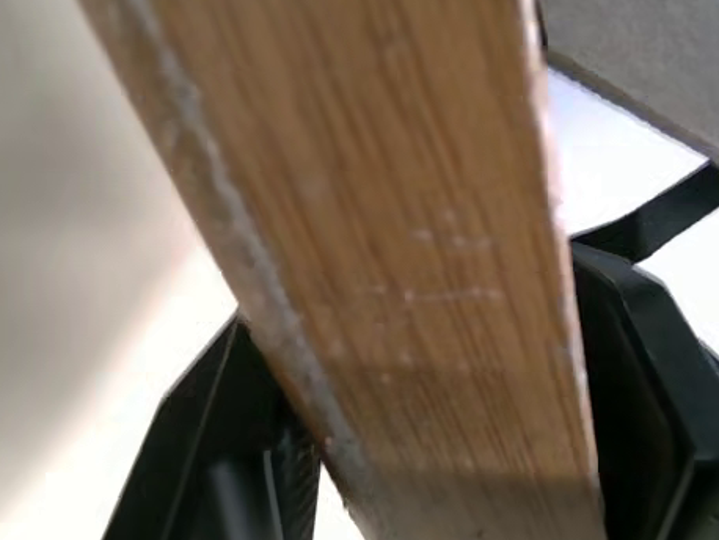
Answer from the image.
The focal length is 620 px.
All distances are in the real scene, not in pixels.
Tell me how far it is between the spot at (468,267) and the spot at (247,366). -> Approximately 2.7 centimeters.
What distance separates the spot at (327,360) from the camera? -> It's about 5.9 centimeters away.
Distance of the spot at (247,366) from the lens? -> 6.7 centimeters or so.
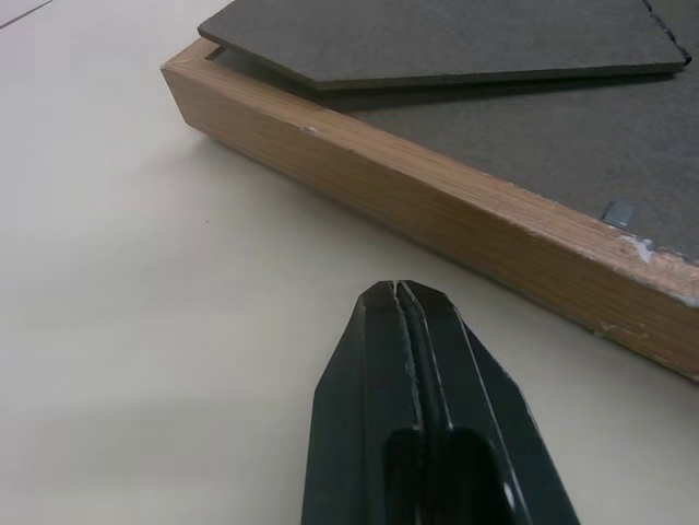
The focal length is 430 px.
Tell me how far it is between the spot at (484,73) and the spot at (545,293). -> Approximately 5.6 centimeters.
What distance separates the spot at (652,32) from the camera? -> It's about 11.9 centimeters away.
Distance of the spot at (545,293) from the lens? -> 9.2 centimeters or so.
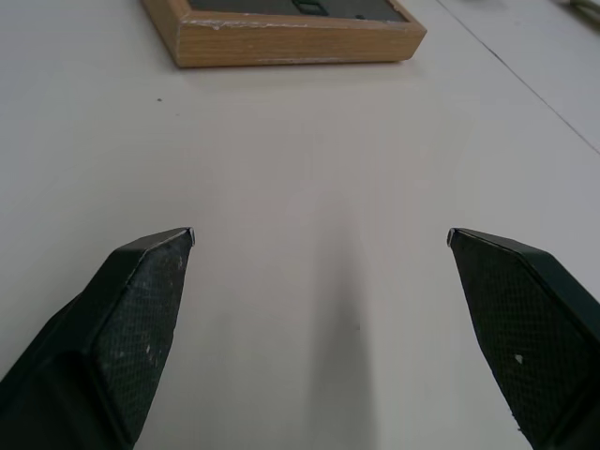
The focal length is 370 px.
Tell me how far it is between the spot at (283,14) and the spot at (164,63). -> Approximately 6.6 centimeters.
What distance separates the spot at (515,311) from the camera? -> It's about 7.2 centimeters away.
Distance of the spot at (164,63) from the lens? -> 18.2 centimeters or so.
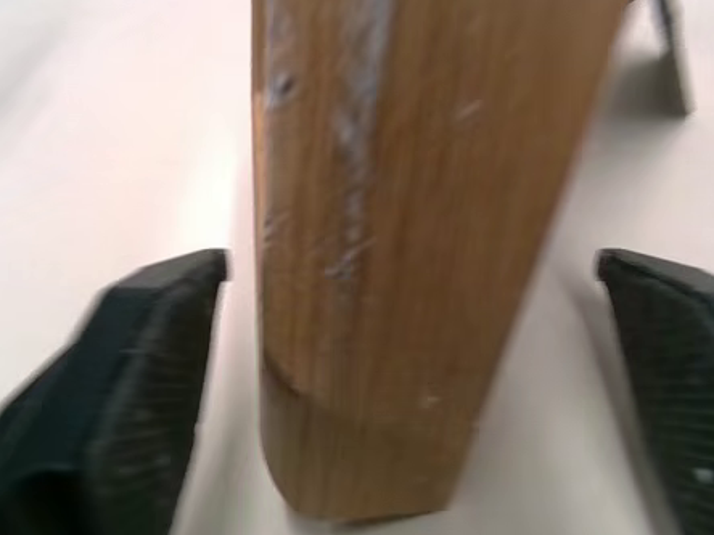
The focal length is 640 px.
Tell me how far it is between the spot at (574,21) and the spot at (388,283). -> Approximately 3.1 centimeters.
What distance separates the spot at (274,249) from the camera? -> It's about 7.0 centimeters away.
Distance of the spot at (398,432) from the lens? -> 8.0 centimeters or so.
